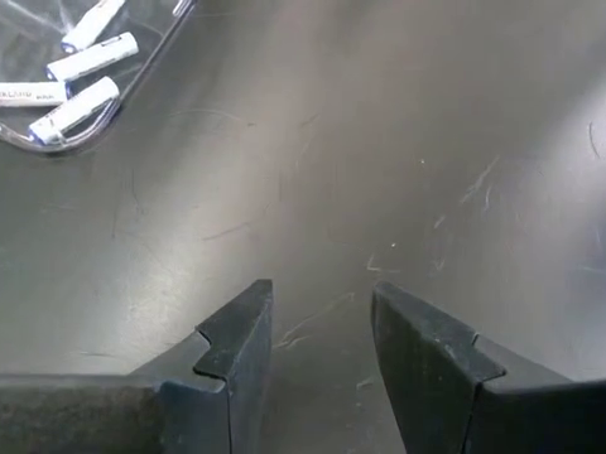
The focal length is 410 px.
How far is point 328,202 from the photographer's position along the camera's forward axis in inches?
8.24

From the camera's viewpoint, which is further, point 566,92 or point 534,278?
point 566,92

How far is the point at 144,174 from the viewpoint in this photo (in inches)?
7.74

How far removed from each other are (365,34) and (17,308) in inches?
9.35

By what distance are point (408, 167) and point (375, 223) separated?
40mm

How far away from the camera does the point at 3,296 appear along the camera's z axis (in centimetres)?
16.6

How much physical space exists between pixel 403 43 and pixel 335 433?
223 mm

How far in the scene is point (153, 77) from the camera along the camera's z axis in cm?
21.6

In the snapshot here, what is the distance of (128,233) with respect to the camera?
0.19 metres

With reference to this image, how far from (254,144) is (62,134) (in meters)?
0.09

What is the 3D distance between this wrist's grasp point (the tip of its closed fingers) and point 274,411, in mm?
87

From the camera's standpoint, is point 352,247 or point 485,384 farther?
point 352,247

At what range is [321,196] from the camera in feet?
0.69

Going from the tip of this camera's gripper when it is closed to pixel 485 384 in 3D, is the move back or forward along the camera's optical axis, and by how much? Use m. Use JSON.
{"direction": "back", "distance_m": 0.051}

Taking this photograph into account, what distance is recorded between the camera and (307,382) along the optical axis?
0.584 feet

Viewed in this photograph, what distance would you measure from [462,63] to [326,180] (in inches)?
4.94

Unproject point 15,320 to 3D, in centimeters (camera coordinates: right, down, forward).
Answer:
(-12.1, 4.0, 16.5)

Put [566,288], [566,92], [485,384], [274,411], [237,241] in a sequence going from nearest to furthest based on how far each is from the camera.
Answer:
[485,384], [274,411], [237,241], [566,288], [566,92]

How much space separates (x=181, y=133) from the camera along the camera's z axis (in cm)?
20.8

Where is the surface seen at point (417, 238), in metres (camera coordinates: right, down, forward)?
(0.058, 0.006, 0.211)

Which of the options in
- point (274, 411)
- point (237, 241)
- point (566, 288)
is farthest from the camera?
point (566, 288)

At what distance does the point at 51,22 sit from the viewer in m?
0.21

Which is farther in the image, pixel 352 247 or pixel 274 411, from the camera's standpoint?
pixel 352 247

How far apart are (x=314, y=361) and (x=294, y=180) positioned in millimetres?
89

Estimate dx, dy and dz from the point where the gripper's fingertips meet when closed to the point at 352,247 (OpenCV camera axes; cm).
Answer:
(1.9, -1.0, 9.4)

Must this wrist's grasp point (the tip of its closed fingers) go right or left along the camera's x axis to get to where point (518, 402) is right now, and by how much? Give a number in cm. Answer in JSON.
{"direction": "right", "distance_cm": 2.1}

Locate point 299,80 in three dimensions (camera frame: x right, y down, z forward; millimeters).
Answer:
(-2, -84, 233)
